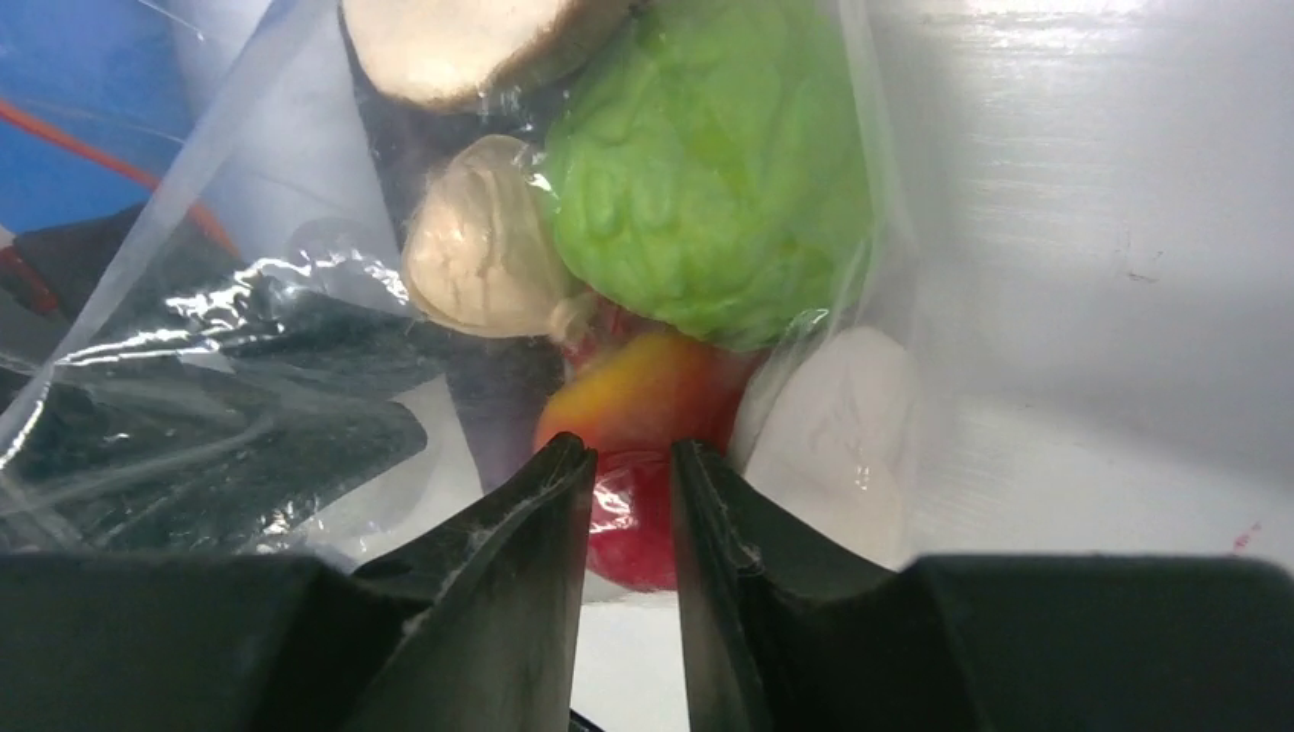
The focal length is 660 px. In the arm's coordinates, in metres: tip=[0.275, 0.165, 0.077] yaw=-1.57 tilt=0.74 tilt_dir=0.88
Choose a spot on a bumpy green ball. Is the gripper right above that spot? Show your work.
Bumpy green ball: pixel (707, 166)
Spot straight below the gripper: (630, 443)
Gap right in the picture ≈ 0.011 m
Gap up in the picture ≈ 0.061 m
Picture right, in the arm's axes = (cos(yaw), sin(yaw)) = (cos(-1.57), sin(-1.57)) = (0.001, -1.000)
Picture up, in the arm's axes = (-sin(yaw), cos(yaw)) = (1.000, 0.001)
Move = gap right * picture right + gap up * picture up = 0.011 * (0.001, -1.000) + 0.061 * (1.000, 0.001) = (0.061, -0.011) m
Target = tip + move = (0.275, 0.165) + (0.061, -0.011) = (0.336, 0.154) m
Distance to move = sqrt(0.061^2 + (-0.011)^2) = 0.062 m
Lined up (within 0.02 m)? 0.062 >= 0.02, so no
